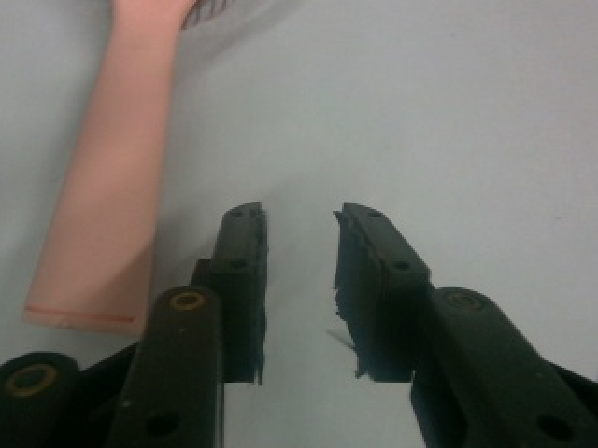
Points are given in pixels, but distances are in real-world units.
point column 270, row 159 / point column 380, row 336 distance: 8.4 centimeters
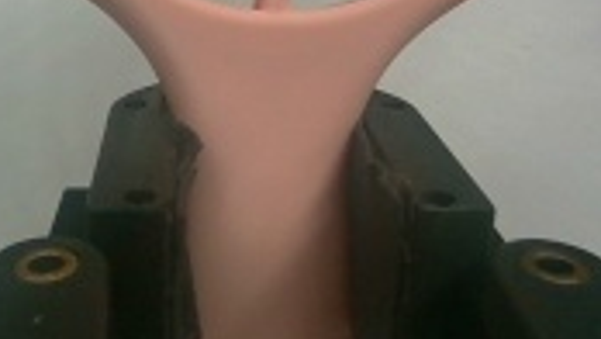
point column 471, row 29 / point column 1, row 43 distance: 14.2 centimeters
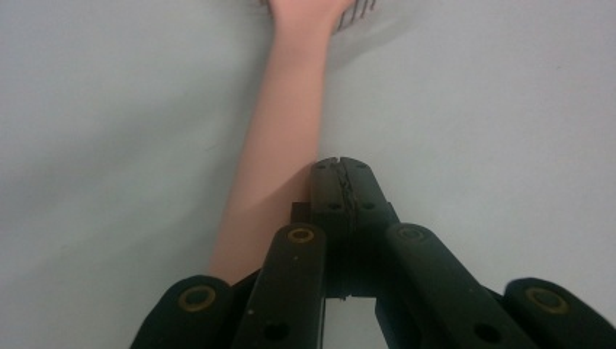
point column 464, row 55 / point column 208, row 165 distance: 12.1 centimeters
